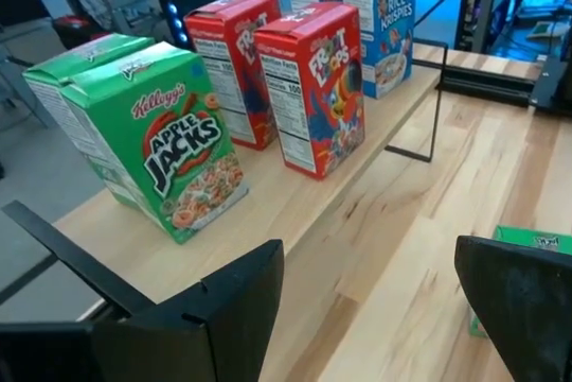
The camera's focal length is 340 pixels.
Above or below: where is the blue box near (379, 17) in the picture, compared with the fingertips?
Above

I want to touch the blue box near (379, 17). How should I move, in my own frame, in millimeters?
Right: 30 mm, then up: 103 mm, then forward: 269 mm

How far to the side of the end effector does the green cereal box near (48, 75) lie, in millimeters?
Left: 193 mm

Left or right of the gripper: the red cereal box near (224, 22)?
Left

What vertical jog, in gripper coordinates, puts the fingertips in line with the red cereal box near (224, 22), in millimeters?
Up: 89 mm

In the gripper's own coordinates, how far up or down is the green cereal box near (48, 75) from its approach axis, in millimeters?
Up: 52 mm

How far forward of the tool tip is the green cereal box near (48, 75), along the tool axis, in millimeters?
130 mm

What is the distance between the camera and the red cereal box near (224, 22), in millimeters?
256 mm

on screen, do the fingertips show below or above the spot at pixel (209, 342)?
Above

